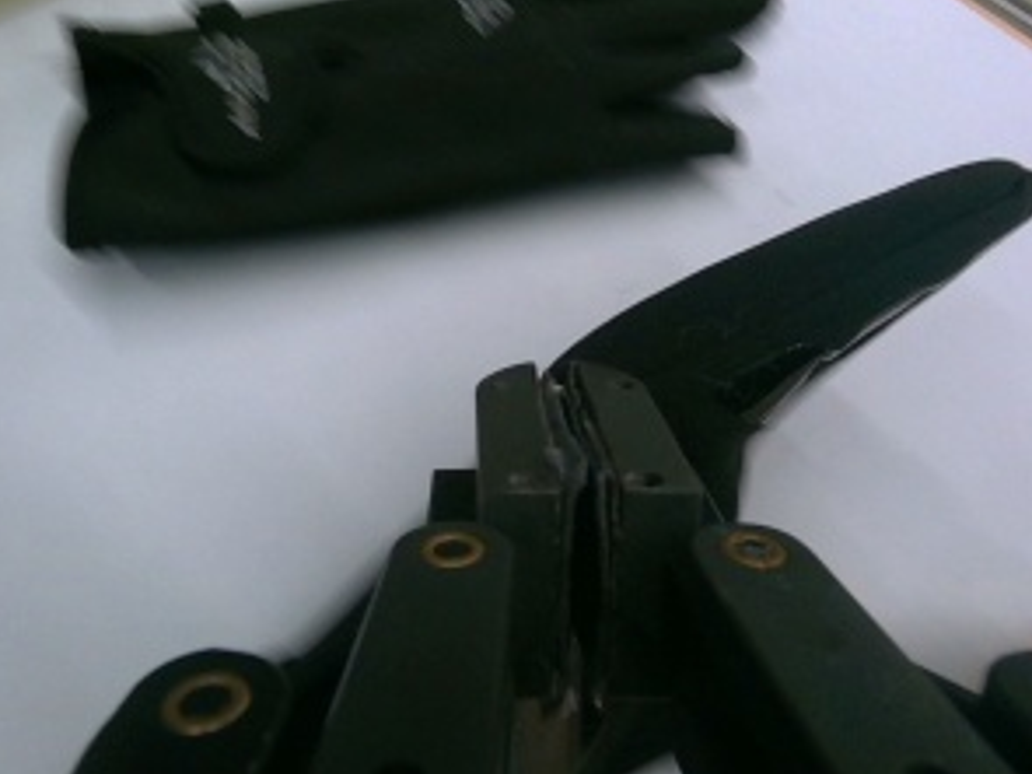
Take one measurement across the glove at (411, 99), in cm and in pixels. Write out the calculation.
Physical size ≈ 19.2 cm
Endpoints: (77, 136), (734, 65)
Size in pixels = sqrt((734 - 77)^2 + (136 - 65)^2) = 661 px
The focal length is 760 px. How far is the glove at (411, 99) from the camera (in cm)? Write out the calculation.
Depth = focal length * physical size / size in pixels = 760 * 19.2 / 661 = 22.1 cm
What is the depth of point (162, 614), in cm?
16.3
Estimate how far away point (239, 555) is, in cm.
16.9
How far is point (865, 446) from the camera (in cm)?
19.6
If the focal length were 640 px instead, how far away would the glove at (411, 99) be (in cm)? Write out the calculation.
Depth = focal length * physical size / size in pixels = 640 * 19.2 / 661 = 18.6 cm
